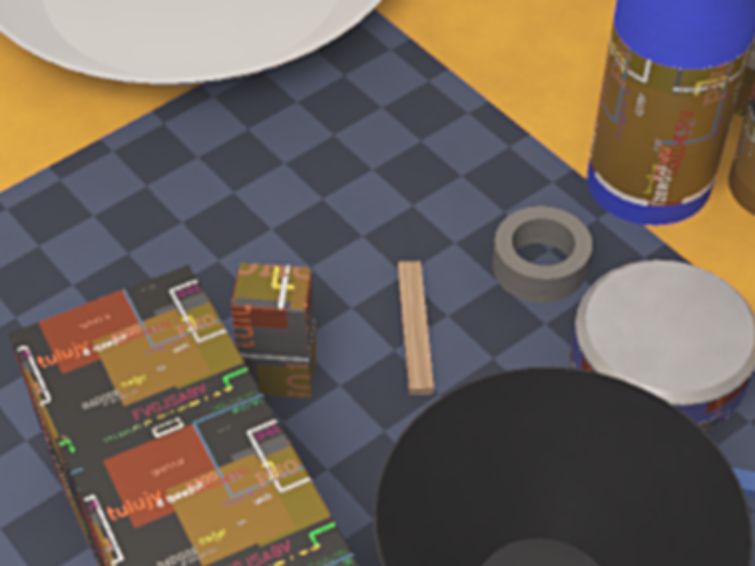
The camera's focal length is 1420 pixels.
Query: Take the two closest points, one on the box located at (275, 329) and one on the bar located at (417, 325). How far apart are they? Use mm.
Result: 44
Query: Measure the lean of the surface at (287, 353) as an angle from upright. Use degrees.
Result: 0
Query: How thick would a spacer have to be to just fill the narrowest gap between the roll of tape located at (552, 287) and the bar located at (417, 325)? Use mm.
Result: 37
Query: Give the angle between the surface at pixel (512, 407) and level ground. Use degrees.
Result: 63
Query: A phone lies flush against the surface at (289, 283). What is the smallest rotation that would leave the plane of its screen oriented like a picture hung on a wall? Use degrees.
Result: 90
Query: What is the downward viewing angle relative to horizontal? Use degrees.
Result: 50
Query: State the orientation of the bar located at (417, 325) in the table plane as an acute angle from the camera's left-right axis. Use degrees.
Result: 86
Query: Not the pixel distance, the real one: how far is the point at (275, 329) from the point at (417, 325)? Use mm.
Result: 91
